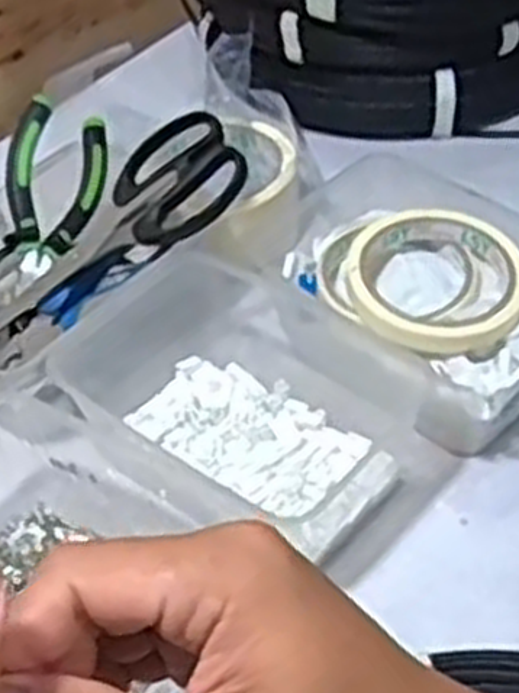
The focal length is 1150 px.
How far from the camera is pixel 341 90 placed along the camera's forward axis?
2.617 ft

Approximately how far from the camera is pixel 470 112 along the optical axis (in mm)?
810

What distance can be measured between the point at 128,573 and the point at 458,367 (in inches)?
13.94

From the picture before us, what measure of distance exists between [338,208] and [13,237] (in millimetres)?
206

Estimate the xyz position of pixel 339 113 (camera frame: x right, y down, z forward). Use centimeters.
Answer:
(5.5, -15.2, 80.4)

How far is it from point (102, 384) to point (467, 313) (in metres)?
0.207

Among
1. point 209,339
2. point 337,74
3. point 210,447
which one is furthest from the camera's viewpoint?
point 337,74

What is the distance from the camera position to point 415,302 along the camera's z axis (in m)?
0.628

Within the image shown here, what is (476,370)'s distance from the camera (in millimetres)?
591

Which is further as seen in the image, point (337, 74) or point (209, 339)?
point (337, 74)

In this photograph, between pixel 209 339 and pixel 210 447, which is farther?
pixel 209 339

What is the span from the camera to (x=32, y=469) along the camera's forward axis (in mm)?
611

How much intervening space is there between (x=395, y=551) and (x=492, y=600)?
5.8cm

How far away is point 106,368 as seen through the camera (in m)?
0.667

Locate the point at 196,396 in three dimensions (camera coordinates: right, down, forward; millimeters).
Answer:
(-34, 28, 638)

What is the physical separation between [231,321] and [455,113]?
0.231 m

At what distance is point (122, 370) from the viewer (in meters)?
0.665

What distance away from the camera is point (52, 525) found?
592 mm

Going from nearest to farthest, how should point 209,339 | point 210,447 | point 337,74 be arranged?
point 210,447 < point 209,339 < point 337,74

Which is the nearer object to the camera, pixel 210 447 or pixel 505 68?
pixel 210 447

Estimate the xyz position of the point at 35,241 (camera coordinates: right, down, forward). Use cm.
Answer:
(-12.6, -5.7, 67.9)

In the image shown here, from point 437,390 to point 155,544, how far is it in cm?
30.9

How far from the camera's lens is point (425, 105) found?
795 millimetres
